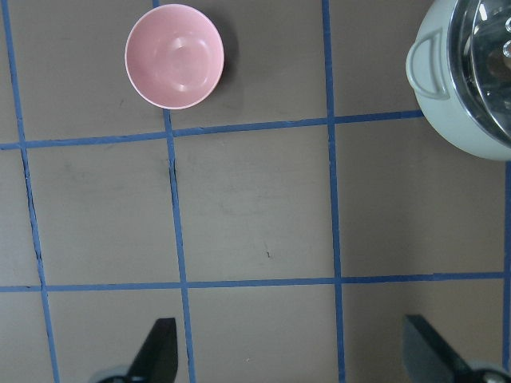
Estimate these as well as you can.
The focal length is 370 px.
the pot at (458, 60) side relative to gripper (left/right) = Right.
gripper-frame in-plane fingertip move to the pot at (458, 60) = Right 196 millimeters / up 171 millimeters.
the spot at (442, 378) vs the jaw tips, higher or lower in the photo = Lower.
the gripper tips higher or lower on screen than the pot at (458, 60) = Lower.
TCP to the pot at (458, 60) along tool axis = 239 millimeters.
